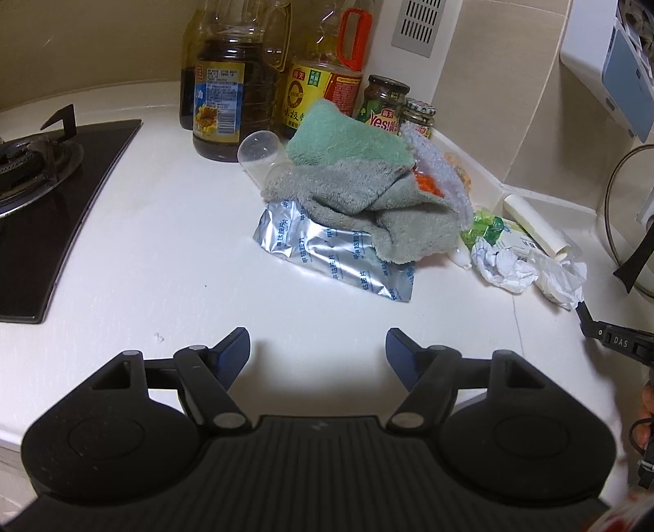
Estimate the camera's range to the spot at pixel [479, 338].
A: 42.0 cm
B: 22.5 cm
B
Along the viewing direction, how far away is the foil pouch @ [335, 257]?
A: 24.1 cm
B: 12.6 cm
A
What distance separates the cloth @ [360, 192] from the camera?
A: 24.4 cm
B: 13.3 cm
A
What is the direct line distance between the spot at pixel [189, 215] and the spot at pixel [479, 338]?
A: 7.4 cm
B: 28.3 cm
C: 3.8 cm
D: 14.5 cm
B
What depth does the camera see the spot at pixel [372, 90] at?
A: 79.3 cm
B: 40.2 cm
B
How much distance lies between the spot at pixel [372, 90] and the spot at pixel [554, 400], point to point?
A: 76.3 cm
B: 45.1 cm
B
